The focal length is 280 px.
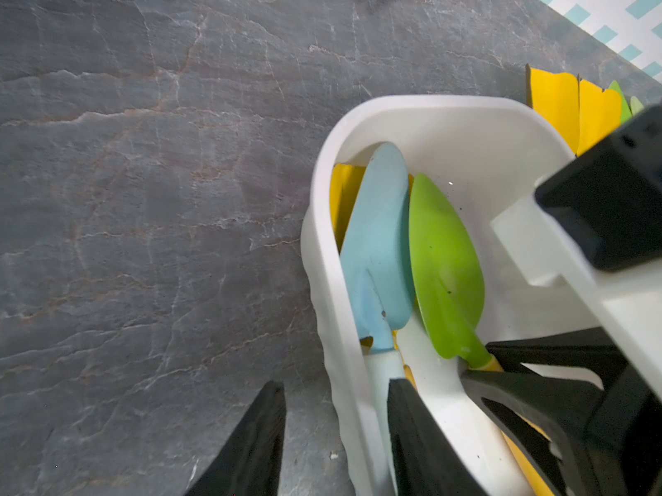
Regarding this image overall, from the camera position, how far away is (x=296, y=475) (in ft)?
0.452

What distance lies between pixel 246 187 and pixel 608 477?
0.609 feet

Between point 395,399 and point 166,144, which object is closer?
point 395,399

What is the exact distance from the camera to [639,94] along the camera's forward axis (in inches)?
14.90

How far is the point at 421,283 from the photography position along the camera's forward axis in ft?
0.509

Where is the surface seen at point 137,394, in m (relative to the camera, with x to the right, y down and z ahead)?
(-0.085, 0.060, 0.122)

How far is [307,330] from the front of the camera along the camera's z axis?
152 millimetres

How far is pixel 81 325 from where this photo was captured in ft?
0.393

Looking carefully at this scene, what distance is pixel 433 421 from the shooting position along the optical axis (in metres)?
0.075

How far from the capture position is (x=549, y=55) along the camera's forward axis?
31.0cm

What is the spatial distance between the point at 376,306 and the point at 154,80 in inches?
6.45

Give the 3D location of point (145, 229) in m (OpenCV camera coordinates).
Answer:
(-0.091, -0.009, 0.135)

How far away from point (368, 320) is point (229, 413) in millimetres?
77

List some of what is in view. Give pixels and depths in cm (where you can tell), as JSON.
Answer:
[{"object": "pale blue shovel", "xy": [378, 240], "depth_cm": 14.6}, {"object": "white storage box", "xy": [425, 100]}, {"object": "green shovel", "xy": [442, 265], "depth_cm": 17.5}]

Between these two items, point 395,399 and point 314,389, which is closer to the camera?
point 395,399

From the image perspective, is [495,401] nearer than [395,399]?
No

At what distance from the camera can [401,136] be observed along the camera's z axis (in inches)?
5.66

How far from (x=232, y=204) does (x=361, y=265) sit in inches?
3.02
